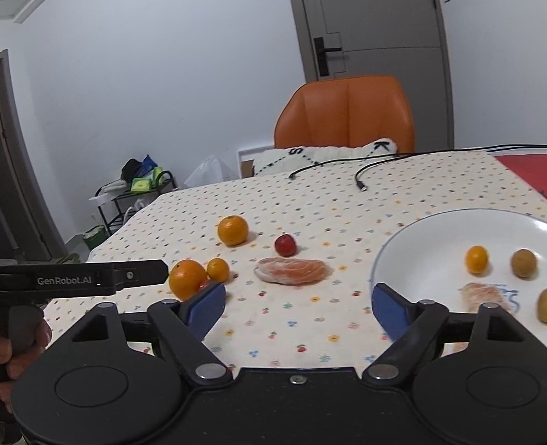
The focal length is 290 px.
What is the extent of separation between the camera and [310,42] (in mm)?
1454

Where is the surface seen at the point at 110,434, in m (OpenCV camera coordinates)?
(-0.029, 0.037, 0.035)

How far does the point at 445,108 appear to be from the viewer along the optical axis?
149.2cm

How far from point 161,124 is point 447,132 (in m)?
1.875

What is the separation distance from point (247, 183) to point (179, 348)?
0.521 m

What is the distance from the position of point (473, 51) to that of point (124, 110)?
219.7 centimetres

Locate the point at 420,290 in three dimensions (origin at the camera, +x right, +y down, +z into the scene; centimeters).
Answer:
(12.2, 5.8, 22.0)

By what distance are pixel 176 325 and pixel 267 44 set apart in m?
1.782

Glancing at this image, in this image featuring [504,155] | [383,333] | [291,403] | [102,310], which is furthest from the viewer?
[504,155]

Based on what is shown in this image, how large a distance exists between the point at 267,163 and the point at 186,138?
1.122 m

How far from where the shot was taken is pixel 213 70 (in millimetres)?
1619

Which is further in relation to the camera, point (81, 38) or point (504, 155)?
point (81, 38)

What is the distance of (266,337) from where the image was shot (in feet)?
0.750

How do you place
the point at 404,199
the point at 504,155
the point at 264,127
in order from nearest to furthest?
the point at 404,199
the point at 504,155
the point at 264,127

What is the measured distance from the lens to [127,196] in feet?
6.153

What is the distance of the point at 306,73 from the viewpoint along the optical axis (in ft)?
5.072

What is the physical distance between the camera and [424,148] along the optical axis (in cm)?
163.9

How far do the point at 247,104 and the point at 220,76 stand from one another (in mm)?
254

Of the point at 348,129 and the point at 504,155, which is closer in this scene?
the point at 504,155

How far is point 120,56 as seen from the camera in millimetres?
1621

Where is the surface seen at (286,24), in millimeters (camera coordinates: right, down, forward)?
(52, -1141, 1429)

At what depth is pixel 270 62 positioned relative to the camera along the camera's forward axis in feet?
5.102

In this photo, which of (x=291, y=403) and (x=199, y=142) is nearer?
(x=291, y=403)
